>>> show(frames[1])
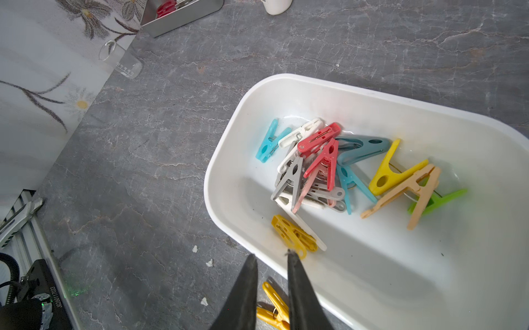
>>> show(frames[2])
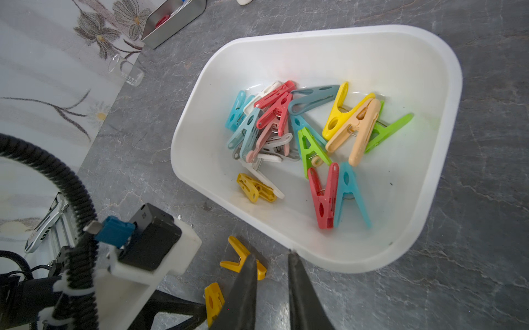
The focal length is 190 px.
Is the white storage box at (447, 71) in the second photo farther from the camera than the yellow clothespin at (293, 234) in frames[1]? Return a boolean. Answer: False
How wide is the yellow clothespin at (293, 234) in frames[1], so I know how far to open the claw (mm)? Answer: 23
